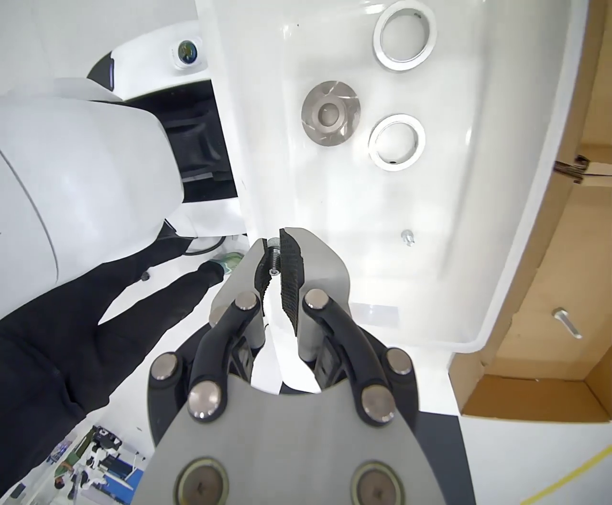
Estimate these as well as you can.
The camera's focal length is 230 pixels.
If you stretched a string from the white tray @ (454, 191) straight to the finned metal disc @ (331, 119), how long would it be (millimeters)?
141 mm
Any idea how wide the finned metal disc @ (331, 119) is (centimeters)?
5.5 cm
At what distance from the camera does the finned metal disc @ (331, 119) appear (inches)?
8.1 in
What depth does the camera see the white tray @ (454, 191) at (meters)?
0.221 m
